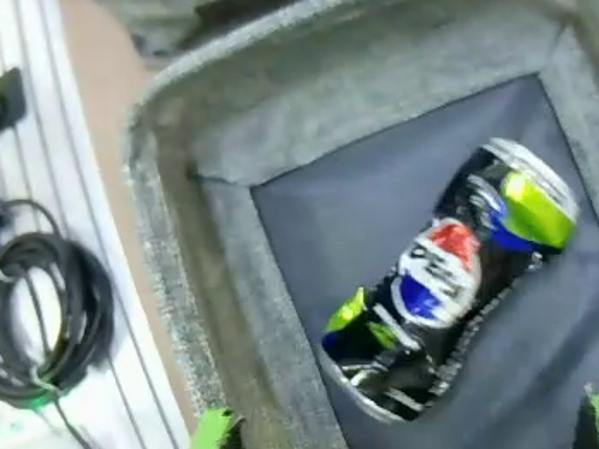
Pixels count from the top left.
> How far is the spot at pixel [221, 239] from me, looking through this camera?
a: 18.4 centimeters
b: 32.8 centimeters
b: 32.8 centimeters
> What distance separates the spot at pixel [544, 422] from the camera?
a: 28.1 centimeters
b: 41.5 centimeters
a: 28.1 centimeters
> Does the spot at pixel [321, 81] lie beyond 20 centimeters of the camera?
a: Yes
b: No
a: Yes
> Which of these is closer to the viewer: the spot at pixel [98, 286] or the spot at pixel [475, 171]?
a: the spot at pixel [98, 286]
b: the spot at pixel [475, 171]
b: the spot at pixel [475, 171]
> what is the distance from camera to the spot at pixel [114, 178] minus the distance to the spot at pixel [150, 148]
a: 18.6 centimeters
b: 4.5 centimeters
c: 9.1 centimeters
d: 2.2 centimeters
c: 9.1 centimeters
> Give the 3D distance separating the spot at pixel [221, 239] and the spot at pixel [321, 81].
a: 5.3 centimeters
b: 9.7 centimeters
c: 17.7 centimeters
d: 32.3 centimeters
b: 9.7 centimeters
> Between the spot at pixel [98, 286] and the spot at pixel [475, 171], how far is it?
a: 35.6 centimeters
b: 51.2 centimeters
a: 35.6 centimeters
